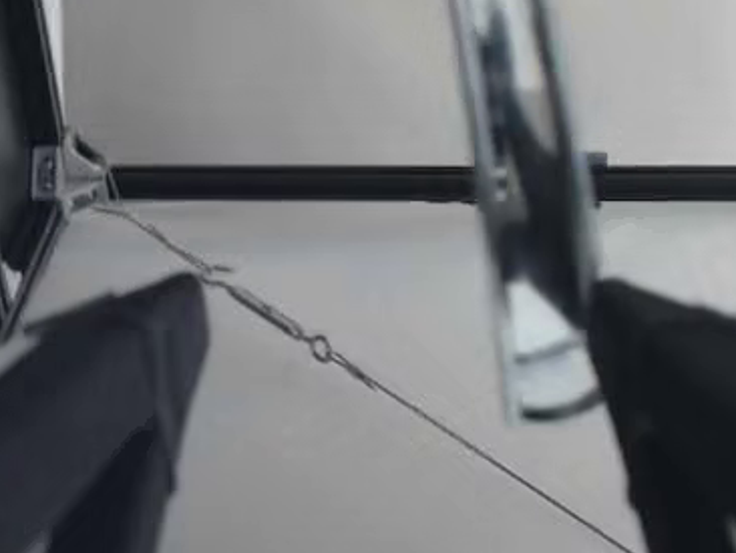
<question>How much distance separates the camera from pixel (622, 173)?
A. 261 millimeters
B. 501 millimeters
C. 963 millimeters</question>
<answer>C</answer>
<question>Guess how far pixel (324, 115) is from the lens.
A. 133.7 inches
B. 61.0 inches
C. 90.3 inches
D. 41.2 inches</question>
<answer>D</answer>
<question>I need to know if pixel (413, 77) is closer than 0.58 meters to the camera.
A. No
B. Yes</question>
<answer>A</answer>
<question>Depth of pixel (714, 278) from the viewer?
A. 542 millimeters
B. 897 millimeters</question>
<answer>B</answer>
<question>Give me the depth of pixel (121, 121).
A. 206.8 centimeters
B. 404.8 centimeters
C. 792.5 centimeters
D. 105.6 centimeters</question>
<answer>D</answer>
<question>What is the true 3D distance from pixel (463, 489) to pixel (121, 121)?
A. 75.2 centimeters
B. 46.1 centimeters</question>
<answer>B</answer>
